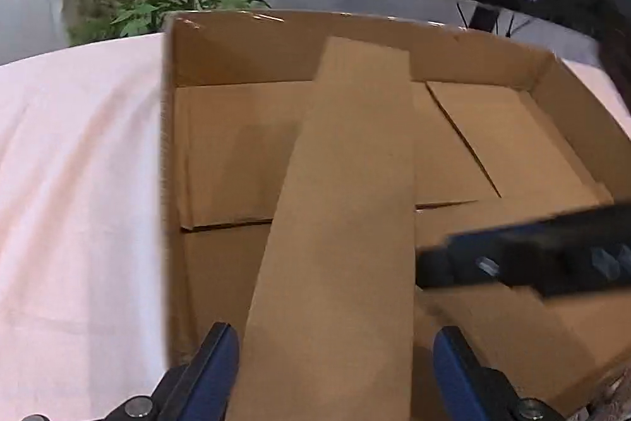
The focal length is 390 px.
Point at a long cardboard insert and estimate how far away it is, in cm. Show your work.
Location: (339, 258)
Endpoints: (268, 238), (414, 266)
Span in pixels = √((414 - 268)² + (266 - 238)²) = 149 px
True span ≈ 5.7 cm
Distance from the camera = focal length × true span / span in pixels = 390 × 5.7 / 149 = 14.9 cm
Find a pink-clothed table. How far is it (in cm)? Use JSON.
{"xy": [4, 233], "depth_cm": 19.9}
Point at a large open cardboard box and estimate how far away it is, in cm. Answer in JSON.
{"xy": [604, 126], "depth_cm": 35.5}
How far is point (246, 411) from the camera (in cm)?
10.5
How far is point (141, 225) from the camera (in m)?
0.232
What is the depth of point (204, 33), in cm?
27.4
